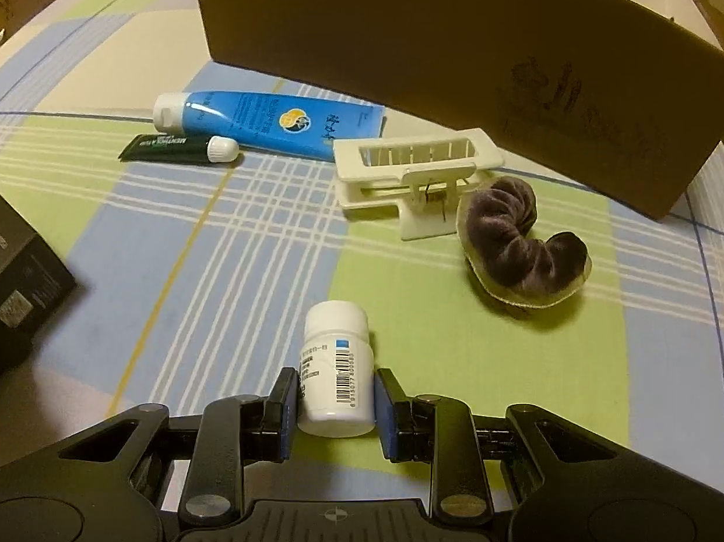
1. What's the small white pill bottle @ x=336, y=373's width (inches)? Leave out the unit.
0.9
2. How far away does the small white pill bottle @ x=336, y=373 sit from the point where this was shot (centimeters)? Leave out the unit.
13.1
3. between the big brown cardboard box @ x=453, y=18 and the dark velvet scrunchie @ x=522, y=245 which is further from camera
big brown cardboard box
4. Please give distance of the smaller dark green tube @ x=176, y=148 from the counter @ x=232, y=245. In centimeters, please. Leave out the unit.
8.0
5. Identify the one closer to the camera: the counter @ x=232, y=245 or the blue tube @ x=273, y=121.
counter
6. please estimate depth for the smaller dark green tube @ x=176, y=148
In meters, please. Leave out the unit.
0.240
